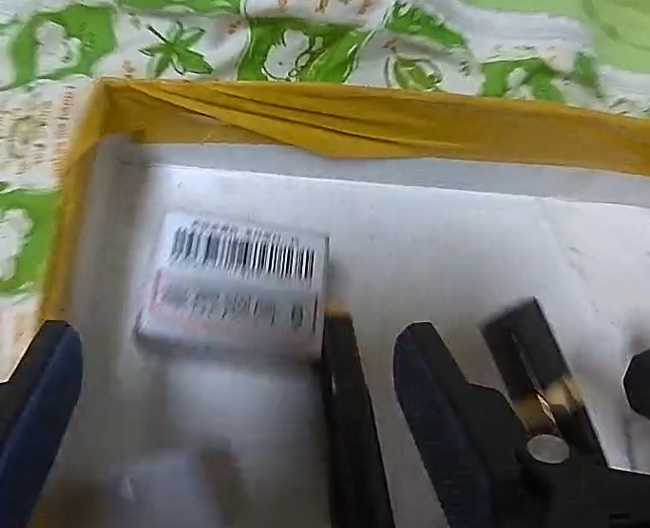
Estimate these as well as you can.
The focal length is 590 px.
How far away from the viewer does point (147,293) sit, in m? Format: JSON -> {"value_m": 0.140}
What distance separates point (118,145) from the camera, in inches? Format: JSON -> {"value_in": 6.6}
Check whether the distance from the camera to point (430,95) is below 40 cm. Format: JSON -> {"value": true}
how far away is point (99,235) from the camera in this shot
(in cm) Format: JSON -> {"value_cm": 15.9}
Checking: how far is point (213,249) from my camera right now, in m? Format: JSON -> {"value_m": 0.148}
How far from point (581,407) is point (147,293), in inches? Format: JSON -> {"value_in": 5.6}
